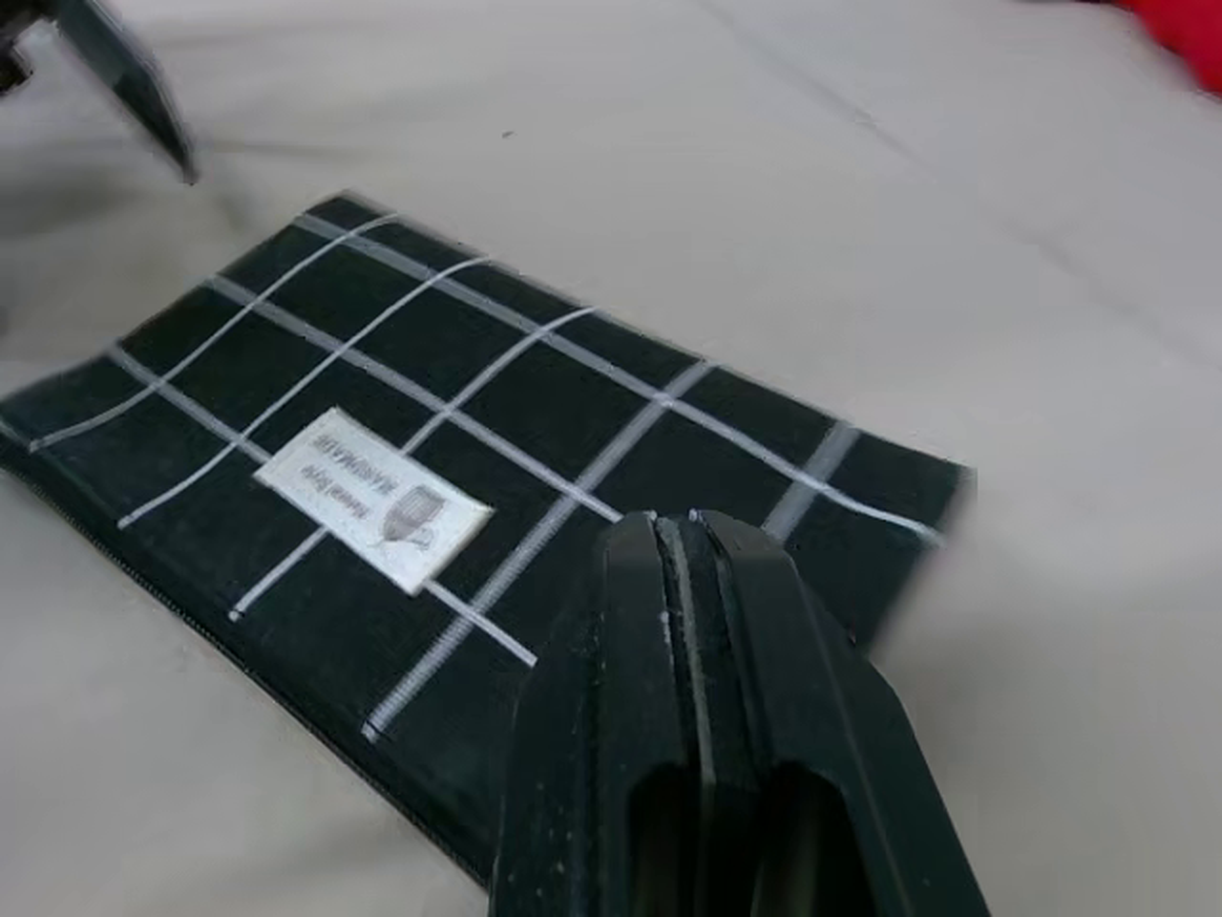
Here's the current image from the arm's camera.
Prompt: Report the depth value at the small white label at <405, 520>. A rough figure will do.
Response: Roughly 7 in.

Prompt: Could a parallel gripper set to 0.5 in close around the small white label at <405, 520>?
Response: No

